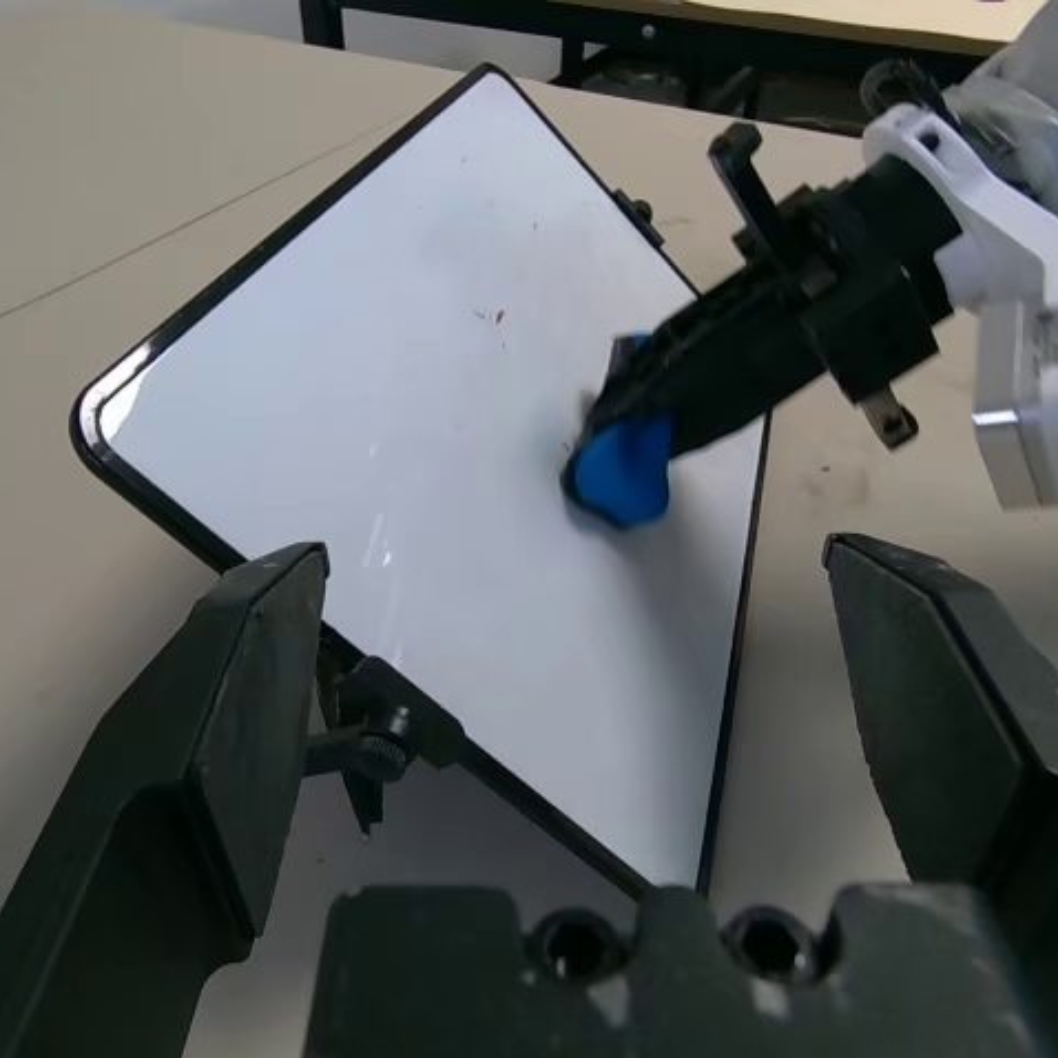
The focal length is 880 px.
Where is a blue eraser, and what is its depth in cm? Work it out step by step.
Position in the image: (616, 476)
Opposite edges: (618, 423), (618, 523)
Apparent span = 523 − 423 = 100 px
True span ≈ 3.3 cm
Depth = focal length × true span ÷ apparent span = 880 × 3.3 ÷ 100 = 29.0 cm
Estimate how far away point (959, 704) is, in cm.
8.6
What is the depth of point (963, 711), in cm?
8.5
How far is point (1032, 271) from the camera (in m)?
0.21
